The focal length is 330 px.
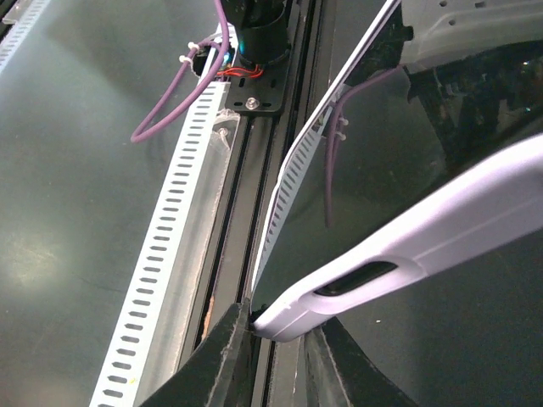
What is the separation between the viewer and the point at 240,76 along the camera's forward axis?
415 mm

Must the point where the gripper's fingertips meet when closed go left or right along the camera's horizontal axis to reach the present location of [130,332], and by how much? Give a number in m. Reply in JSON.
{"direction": "left", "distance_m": 0.131}

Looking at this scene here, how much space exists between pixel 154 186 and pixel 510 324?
362mm

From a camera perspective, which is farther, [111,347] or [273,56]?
[273,56]

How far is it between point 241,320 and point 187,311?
24.9 cm

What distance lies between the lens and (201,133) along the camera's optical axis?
39.9cm

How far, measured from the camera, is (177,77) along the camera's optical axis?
441 mm

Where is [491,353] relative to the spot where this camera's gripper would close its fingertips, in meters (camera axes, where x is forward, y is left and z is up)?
(0.163, -0.173, -0.084)

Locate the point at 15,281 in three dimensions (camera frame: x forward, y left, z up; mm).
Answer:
(347, 267, -82)

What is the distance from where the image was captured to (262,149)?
378 millimetres

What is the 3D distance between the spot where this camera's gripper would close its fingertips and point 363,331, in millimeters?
212

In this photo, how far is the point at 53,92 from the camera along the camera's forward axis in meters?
0.476

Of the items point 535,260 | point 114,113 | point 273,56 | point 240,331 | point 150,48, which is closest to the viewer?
point 240,331

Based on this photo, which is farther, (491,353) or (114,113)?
(114,113)

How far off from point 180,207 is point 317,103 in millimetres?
202

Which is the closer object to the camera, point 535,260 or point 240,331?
point 240,331

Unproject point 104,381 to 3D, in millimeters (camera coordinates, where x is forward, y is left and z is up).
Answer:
(289, 144, -156)

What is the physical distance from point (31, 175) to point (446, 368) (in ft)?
1.612

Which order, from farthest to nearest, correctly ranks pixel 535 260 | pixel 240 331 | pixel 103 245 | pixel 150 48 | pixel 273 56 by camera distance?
pixel 150 48 > pixel 273 56 > pixel 103 245 > pixel 535 260 > pixel 240 331

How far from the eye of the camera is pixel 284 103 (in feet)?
1.308

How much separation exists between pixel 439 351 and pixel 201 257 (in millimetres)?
224

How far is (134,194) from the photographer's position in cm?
37.5

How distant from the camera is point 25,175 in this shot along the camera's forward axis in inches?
16.25

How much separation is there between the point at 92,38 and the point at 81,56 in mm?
40

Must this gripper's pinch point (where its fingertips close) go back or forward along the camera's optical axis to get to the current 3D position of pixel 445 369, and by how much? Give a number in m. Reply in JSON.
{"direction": "forward", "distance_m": 0.162}

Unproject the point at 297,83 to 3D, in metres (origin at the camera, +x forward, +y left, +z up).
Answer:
(0.418, -0.037, 0.153)

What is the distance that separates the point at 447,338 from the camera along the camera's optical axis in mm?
267
